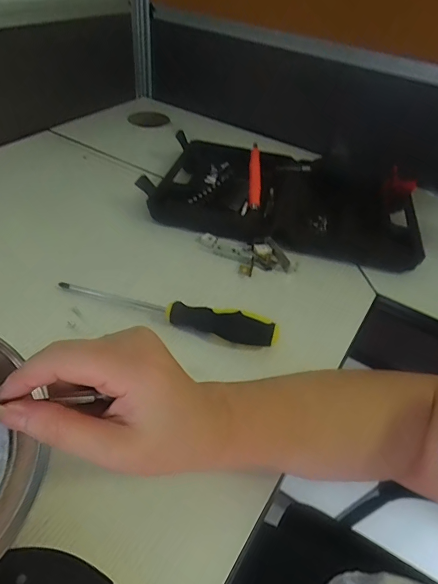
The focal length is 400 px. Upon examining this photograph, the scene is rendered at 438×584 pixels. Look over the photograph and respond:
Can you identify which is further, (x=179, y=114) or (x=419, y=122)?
(x=179, y=114)

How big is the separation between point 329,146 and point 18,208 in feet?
1.650

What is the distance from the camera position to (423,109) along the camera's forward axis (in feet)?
1.902

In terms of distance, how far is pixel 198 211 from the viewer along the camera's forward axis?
1.647 ft

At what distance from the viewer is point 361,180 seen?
0.579 m

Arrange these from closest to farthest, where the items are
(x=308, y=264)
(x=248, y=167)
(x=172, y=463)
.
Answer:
(x=172, y=463)
(x=308, y=264)
(x=248, y=167)

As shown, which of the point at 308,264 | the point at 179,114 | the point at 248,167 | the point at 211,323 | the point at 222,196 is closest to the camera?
the point at 211,323

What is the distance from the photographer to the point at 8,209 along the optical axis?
551 mm

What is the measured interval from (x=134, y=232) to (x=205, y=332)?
0.196 metres

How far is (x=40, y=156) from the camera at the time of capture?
0.604 m

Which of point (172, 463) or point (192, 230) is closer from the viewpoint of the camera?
point (172, 463)

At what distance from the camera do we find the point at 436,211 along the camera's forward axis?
569 millimetres

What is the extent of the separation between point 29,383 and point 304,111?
616mm

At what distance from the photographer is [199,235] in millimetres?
495

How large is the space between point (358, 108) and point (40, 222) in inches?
19.45

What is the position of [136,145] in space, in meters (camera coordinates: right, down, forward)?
(-0.142, -0.253, 0.683)

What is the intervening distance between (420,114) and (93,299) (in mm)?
537

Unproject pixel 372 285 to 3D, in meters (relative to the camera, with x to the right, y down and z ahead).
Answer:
(0.176, -0.007, 0.456)

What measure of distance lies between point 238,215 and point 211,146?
0.189 metres

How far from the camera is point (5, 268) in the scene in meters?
0.519

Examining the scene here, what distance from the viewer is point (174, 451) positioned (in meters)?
0.201

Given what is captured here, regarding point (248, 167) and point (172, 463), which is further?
point (248, 167)

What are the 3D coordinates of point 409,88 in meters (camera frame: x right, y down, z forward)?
(0.270, -0.287, 0.561)
